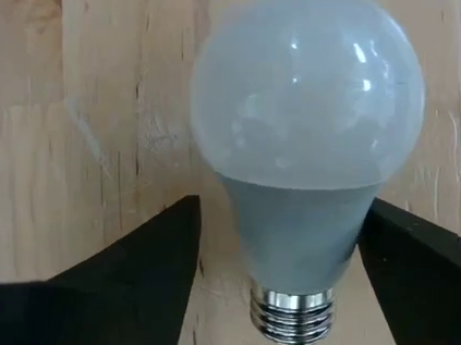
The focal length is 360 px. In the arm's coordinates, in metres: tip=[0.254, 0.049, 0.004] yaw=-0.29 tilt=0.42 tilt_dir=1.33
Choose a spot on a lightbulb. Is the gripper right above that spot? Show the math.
Lightbulb: at (303, 135)
Going straight down, the gripper lands at: (289, 210)
Offset right in the picture ≈ 0.002 m
Offset up in the picture ≈ 0.021 m
Picture right, in the arm's axes = (cos(yaw), sin(yaw)) = (cos(-0.29), sin(-0.29)) = (0.958, -0.286)
Picture up, in the arm's axes = (-sin(yaw), cos(yaw)) = (0.286, 0.958)
Move = offset right × picture right + offset up × picture up = 0.002 × (0.958, -0.286) + 0.021 × (0.286, 0.958) = (0.008, 0.020) m
Goal = tip + move = (0.254, 0.049) + (0.008, 0.020) = (0.262, 0.069) m
Length of the move = √(0.008² + 0.020²) = 0.022 m
Lined up (within 0.02 m)? 0.022 ≥ 0.02, so no
